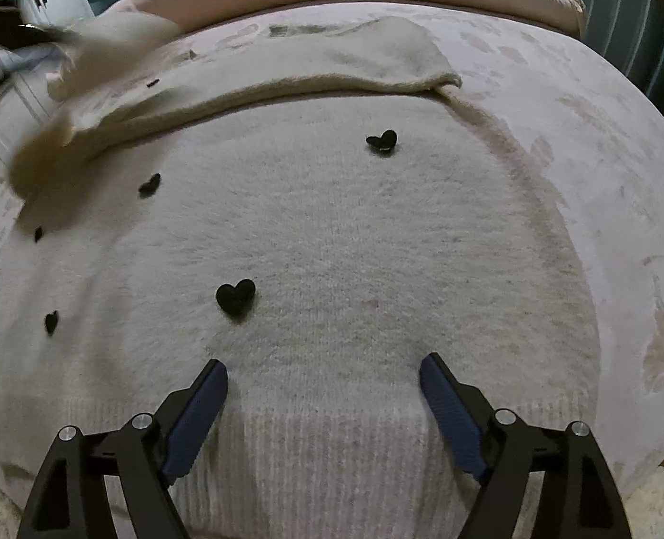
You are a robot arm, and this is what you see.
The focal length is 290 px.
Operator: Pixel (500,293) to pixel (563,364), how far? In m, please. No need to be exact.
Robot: 0.05m
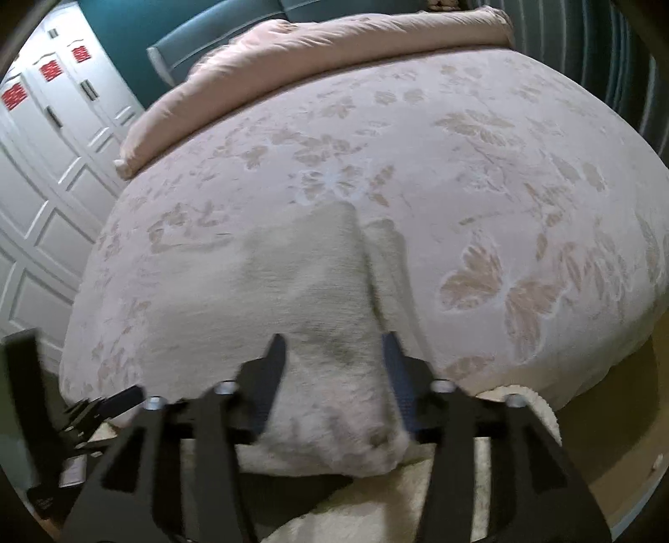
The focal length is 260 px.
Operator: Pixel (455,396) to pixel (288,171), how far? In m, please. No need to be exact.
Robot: 0.40m
